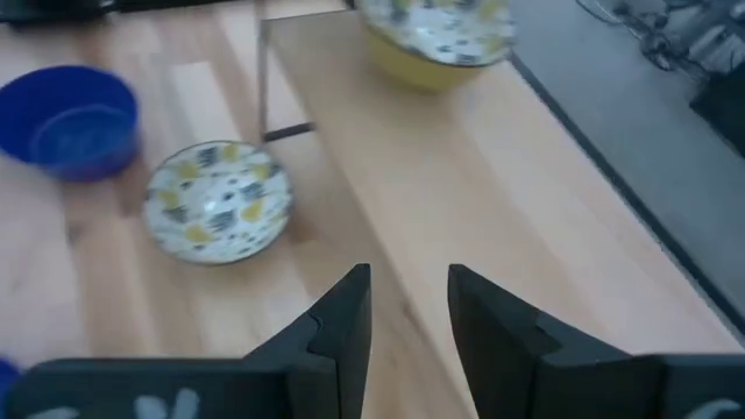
Prompt: If the camera wanted to lean toward the patterned cream-white ceramic bowl near 218,201, which way would it lean, left or right?
1. right
2. left
Response: 2

Prompt: Viewed in portrait after an anticlockwise quarter-turn, does the patterned cream-white ceramic bowl near 218,201 lie toward the top or bottom?
1. top
2. bottom
Response: 2

